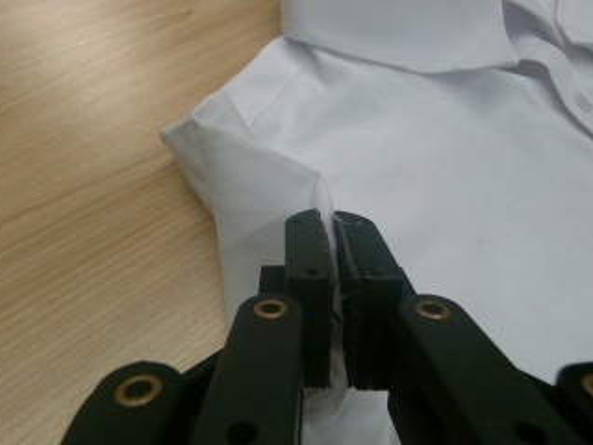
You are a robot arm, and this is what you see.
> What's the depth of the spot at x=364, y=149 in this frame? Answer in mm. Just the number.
160
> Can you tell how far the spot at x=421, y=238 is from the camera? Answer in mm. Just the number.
146
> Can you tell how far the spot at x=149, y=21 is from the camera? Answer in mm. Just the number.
192
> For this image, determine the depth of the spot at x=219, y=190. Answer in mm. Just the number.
122
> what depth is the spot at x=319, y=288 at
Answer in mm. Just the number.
76
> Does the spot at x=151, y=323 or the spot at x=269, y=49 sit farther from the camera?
spot at x=269, y=49
